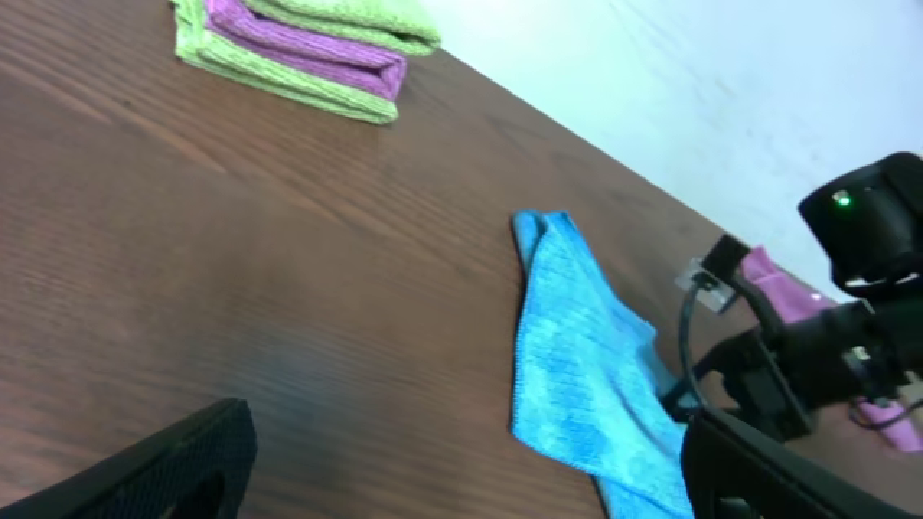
Which direction and how far sideways to align the fingertips with the purple cloth at [354, 64], in cm?
Left by 8.2cm
Which direction and how far sideways to align the fingertips with the green cloth at [206, 51], in cm?
Left by 16.5cm
Quick check: fingertips to the green cloth at [206, 51], along the approach axis, how far, in cm?
About 25.4cm
Depth of the purple cloth at [354, 64] from the viewer, in cm?
About 34.5cm
